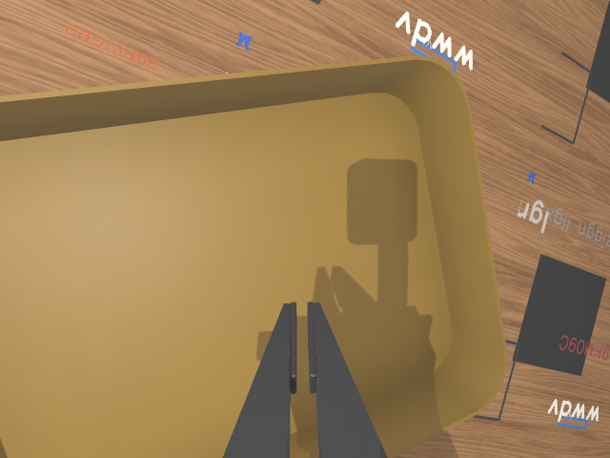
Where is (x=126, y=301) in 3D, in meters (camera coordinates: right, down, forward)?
(-0.098, 0.039, 0.160)

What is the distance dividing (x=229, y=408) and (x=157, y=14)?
23.0cm

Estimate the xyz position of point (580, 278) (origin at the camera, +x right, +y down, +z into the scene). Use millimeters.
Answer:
(247, 44, 261)

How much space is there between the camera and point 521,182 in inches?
9.33

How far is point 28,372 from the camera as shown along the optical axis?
0.149m

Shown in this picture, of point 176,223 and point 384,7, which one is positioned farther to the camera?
point 384,7

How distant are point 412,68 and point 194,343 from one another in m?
0.200

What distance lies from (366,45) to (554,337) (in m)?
0.287

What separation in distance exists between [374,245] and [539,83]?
19.7 cm

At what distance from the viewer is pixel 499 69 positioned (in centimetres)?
22.6

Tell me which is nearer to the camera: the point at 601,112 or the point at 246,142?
the point at 246,142

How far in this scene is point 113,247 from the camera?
0.157 meters

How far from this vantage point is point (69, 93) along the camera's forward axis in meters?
0.113

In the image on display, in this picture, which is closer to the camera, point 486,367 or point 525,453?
point 486,367

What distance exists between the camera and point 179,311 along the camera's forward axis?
0.167 m

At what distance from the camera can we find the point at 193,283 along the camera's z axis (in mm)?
169

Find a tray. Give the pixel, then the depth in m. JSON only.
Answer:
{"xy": [231, 232], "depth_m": 0.173}

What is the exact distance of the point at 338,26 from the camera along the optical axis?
0.189 metres
